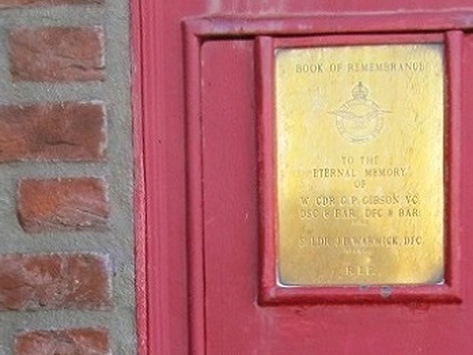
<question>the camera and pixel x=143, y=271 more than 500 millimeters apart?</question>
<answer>yes</answer>
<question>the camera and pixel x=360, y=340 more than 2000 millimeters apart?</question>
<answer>no</answer>
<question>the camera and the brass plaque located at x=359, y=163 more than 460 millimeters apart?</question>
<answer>yes</answer>
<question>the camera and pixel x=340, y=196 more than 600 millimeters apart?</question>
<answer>yes</answer>
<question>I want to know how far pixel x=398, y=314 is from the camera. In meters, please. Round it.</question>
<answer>0.92 meters</answer>
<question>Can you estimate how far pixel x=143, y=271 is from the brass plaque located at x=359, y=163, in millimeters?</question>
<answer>199 millimeters</answer>
